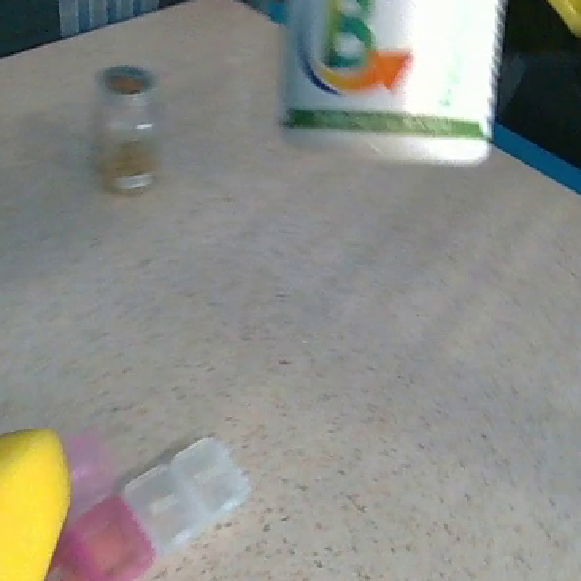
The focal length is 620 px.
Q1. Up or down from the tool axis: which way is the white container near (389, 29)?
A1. up

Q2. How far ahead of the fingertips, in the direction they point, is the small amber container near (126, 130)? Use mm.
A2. 374 mm

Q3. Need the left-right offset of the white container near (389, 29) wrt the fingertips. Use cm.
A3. right by 1 cm

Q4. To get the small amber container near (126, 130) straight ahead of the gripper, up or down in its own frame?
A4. down

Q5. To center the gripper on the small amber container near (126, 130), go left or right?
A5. left

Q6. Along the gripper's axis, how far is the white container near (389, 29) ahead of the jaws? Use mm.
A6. 63 mm

